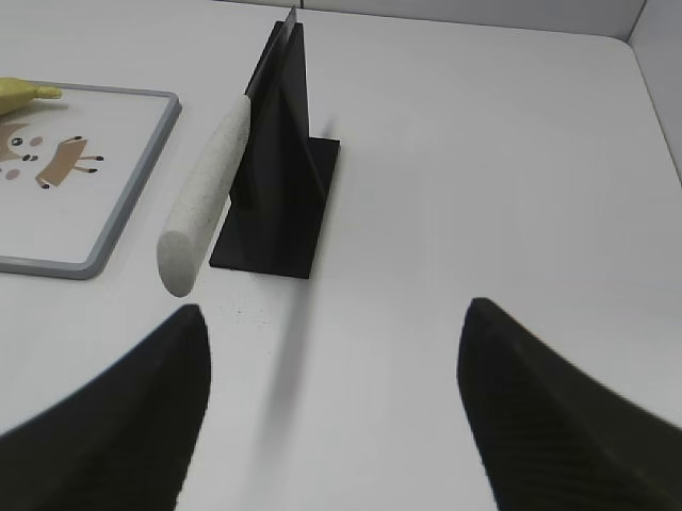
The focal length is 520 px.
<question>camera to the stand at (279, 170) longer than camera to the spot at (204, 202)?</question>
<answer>Yes</answer>
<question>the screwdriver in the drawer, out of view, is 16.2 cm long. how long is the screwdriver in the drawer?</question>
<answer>the screwdriver in the drawer is 16.2 cm long.</answer>
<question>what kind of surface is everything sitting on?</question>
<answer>a plain white tabletop</answer>
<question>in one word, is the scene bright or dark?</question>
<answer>bright</answer>
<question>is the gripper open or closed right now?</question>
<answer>it's open</answer>
